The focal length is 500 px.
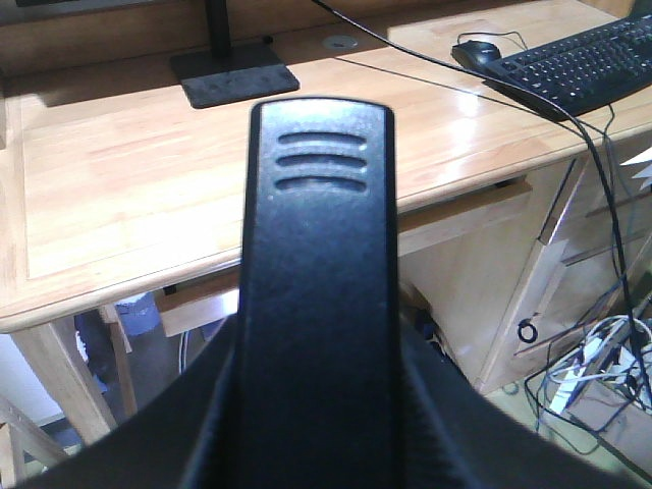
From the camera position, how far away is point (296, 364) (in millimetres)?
92

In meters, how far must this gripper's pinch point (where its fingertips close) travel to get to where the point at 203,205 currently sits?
0.471

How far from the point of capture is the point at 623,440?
1.052m

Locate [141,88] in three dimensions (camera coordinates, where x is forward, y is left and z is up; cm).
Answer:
(78.4, 26.7, 21.1)

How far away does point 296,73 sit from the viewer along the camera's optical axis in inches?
32.43

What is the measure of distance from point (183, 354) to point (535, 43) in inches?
41.45

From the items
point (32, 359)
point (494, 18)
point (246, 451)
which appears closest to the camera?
point (246, 451)

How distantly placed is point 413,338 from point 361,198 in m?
0.033

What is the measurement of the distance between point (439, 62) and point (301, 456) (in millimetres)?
846

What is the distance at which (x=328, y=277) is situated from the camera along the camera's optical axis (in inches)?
3.83

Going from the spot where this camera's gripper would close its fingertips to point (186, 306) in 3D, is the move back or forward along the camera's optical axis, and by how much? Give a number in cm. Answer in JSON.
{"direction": "forward", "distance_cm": 42.7}

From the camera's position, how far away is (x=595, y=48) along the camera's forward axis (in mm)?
827

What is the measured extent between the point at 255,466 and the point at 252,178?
0.054 metres

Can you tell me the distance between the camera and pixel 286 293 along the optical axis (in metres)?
0.096

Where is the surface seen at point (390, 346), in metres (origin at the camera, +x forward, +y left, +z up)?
(0.094, -0.015, -0.023)

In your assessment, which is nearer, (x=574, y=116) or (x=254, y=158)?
(x=254, y=158)

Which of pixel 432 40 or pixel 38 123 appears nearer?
pixel 38 123

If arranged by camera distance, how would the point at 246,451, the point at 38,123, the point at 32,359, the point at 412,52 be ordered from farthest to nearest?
1. the point at 412,52
2. the point at 38,123
3. the point at 32,359
4. the point at 246,451

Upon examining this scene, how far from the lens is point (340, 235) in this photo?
0.100 meters

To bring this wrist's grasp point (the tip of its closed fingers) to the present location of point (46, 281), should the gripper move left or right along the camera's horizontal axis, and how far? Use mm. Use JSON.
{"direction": "left", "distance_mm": 256}

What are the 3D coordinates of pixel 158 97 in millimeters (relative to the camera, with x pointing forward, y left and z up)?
(764, 234, 191)

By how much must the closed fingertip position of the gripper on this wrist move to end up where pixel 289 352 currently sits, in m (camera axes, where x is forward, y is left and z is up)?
(-0.028, 0.004, 0.006)

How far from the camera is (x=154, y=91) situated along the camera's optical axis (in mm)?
778

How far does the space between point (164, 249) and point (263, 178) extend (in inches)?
17.34

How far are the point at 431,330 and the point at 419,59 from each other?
0.706 meters

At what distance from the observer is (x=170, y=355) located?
1274 millimetres

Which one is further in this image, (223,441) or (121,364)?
(121,364)
